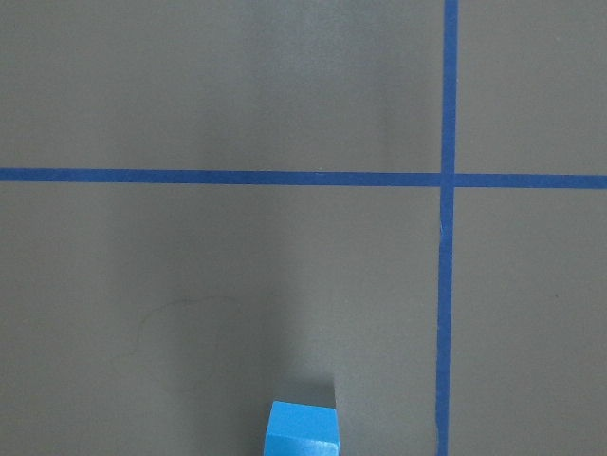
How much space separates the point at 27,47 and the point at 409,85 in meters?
0.29

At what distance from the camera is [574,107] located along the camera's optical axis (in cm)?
32.5

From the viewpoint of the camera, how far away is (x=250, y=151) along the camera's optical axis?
33.1 centimetres

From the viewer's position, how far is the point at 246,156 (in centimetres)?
33.1

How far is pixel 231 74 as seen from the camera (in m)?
0.33

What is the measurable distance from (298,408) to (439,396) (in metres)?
0.11

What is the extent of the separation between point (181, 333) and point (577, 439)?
0.31 m

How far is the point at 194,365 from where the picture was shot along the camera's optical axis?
337 millimetres

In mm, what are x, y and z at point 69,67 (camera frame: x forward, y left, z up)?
(331, 178, 120)

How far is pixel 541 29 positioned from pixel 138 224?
1.099ft

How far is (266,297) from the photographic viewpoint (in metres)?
0.34

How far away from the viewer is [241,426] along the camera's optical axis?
338 millimetres

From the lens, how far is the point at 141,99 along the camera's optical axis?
33.1 cm

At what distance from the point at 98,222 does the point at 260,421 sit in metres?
0.20

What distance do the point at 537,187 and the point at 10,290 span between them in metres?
0.41

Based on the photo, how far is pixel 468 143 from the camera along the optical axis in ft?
1.07

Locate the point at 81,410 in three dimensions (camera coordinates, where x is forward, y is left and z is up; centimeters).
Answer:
(33.9, 17.3, -14.3)

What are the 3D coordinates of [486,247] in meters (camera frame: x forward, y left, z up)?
(0.331, -0.138, -0.016)
